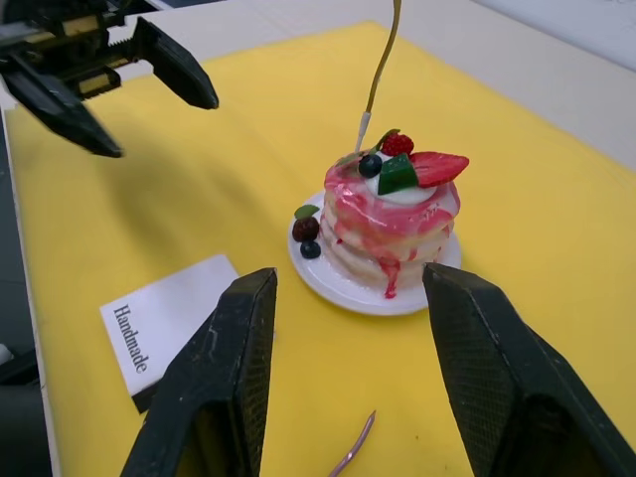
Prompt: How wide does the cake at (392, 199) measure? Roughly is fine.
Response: approximately 8 cm

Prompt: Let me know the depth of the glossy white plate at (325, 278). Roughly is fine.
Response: approximately 26 cm

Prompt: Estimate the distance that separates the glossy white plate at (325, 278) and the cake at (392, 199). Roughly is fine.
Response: approximately 7 cm

